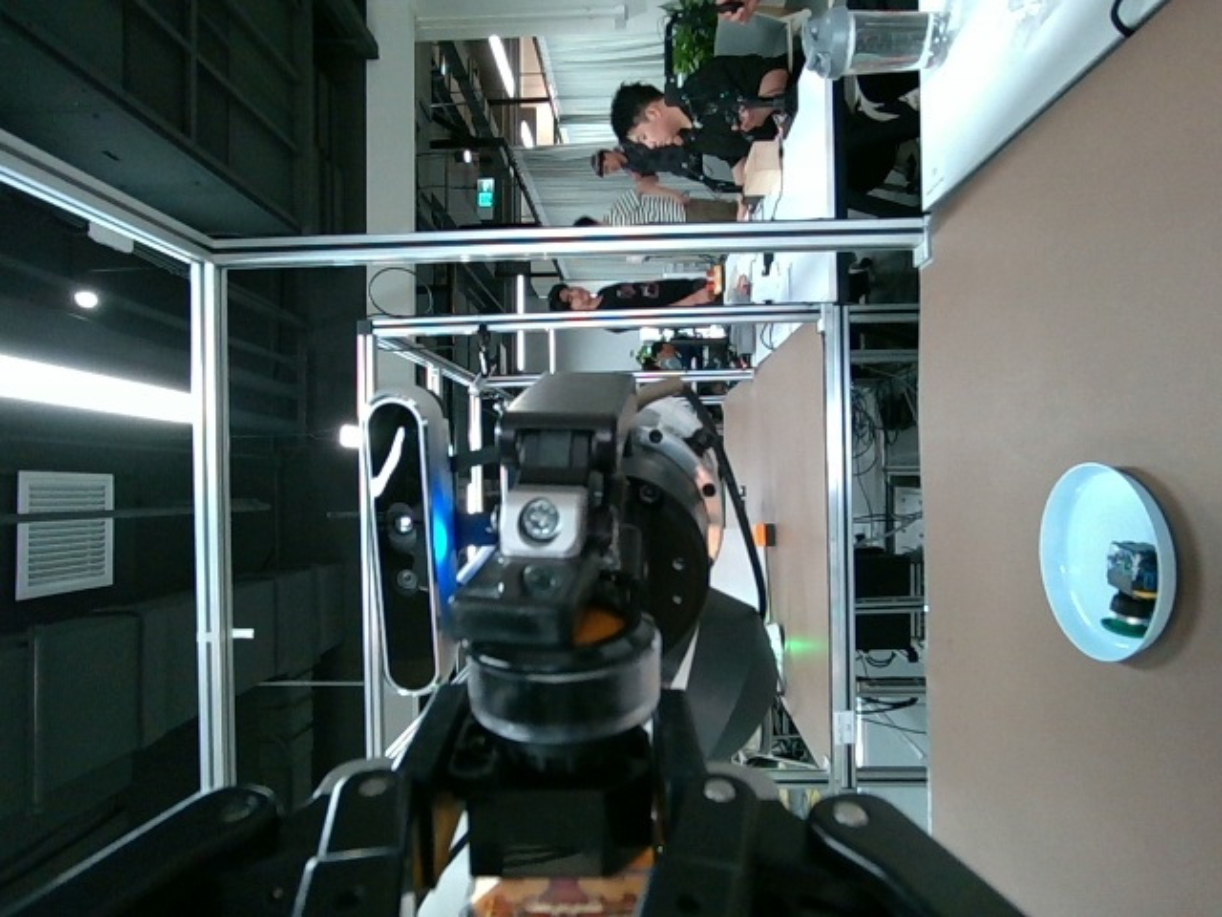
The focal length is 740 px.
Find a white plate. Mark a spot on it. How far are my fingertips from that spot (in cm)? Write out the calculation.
Where the fingertips would meet: at (567, 731), depth ≈ 16.4 cm
White plate: at (1096, 507), depth ≈ 70.2 cm
Ahead = object depth − fingertip depth = 70.2 − 16.4 = 53.8 cm
Right of the fingertips ≈ 47.2 cm
Down from the fingertips ≈ -1.6 cm
Total distance = √(ahead² + right² + down²) = √(53.8² + 47.2² + (-1.6)²) = 71.6 cm
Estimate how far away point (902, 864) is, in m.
0.097
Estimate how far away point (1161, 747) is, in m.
0.630
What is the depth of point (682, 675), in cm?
38.4
